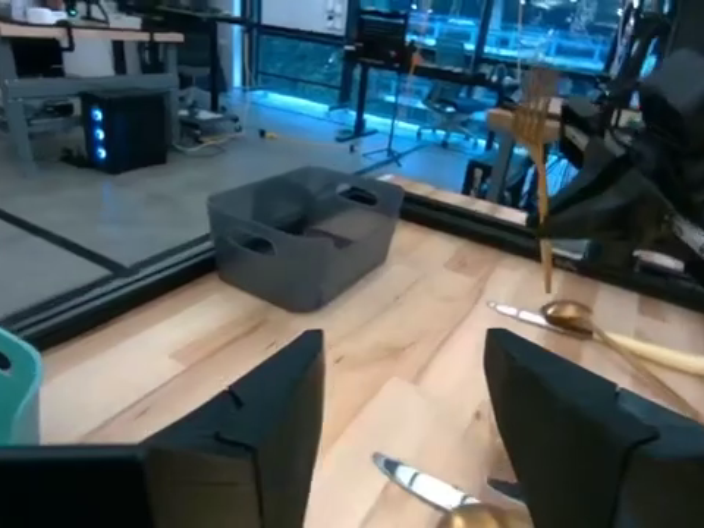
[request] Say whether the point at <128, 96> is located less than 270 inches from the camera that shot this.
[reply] Yes
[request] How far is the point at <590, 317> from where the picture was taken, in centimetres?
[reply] 48.4 centimetres
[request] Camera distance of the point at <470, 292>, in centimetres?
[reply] 51.4 centimetres
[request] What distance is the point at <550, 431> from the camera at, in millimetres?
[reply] 76 millimetres
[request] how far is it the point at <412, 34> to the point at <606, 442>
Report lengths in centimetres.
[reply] 422.1 centimetres
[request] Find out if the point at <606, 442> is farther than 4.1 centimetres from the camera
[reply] Yes
